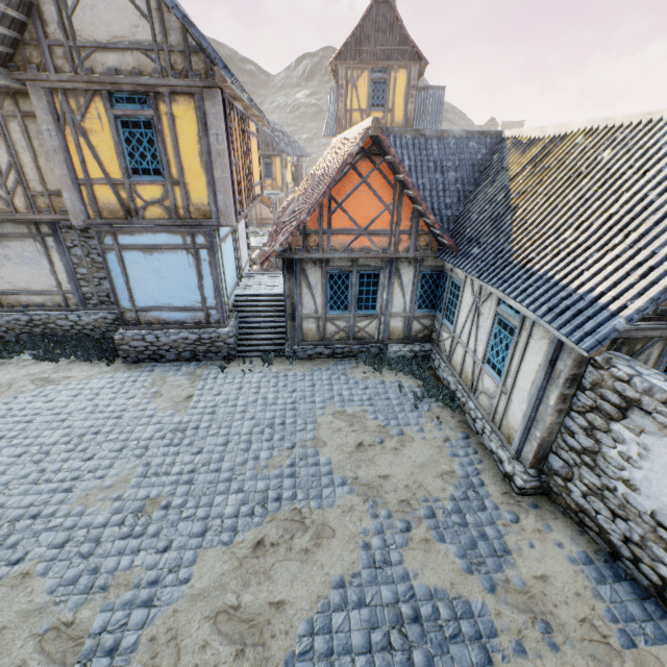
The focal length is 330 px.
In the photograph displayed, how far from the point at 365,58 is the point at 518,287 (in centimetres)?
1728

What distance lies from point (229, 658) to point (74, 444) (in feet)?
18.3

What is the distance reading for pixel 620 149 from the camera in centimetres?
597

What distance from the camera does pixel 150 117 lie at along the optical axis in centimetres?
769

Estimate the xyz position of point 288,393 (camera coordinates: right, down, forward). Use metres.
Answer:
(-1.22, 1.62, 9.00)

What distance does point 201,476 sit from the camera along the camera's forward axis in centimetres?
661

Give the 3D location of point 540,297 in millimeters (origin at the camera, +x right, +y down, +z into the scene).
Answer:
(3402, -591, 5484)

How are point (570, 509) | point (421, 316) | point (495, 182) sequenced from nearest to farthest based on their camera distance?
point (570, 509)
point (495, 182)
point (421, 316)

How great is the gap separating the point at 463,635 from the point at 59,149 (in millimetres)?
12137

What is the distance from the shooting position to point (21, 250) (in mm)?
10102

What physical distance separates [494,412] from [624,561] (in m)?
2.95

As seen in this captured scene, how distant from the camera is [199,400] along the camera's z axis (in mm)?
8664

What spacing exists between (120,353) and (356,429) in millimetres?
7437

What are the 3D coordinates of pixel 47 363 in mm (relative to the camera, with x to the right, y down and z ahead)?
(-8645, 898, 10078)

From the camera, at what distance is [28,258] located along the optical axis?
1023 cm

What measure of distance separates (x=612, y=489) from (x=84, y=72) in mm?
12713

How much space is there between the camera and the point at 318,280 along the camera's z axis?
9586 mm

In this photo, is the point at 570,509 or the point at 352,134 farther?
the point at 352,134

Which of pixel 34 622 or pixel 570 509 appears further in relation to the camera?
pixel 570 509

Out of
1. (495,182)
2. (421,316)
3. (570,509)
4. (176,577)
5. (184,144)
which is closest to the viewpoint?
(176,577)

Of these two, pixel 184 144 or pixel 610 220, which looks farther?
pixel 184 144

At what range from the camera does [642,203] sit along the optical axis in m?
5.05

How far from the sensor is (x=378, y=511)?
237 inches
